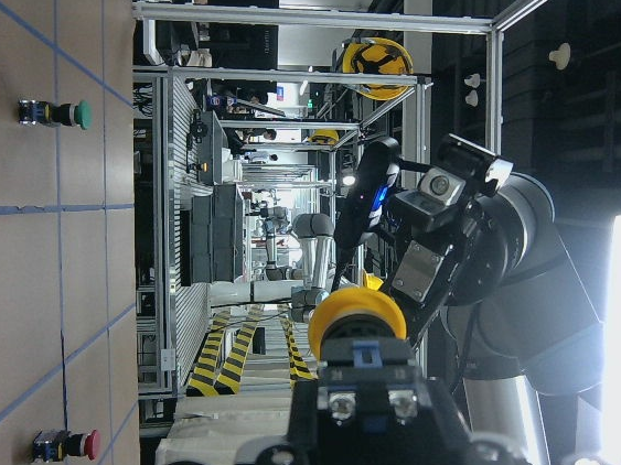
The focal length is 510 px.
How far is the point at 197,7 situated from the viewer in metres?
1.25

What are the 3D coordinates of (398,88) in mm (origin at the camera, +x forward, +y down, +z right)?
(2072, -588, 361)

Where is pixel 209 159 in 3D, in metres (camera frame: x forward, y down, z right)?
(2.372, -0.338, -0.467)

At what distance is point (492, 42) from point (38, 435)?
4.240 feet

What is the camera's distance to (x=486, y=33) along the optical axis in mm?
1316

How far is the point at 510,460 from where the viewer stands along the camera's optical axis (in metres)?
0.11

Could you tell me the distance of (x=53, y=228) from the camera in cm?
76.9

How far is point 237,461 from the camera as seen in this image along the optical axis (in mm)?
121

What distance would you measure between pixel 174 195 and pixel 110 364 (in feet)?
3.08

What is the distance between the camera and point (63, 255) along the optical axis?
2.653 ft

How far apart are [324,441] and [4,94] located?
65.9 cm

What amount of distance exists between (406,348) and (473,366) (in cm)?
41.8

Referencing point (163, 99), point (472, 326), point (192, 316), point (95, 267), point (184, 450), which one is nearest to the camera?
point (472, 326)

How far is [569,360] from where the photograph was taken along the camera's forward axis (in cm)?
41.2

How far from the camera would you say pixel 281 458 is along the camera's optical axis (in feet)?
0.37

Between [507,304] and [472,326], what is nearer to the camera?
[507,304]

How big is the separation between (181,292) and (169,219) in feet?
1.04

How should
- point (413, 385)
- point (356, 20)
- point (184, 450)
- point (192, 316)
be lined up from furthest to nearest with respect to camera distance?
point (184, 450) > point (192, 316) > point (356, 20) > point (413, 385)

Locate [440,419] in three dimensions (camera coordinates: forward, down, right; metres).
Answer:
(0.129, 0.048, 0.033)

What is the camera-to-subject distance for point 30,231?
27.31 inches

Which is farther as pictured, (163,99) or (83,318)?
(163,99)

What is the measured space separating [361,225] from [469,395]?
0.28m
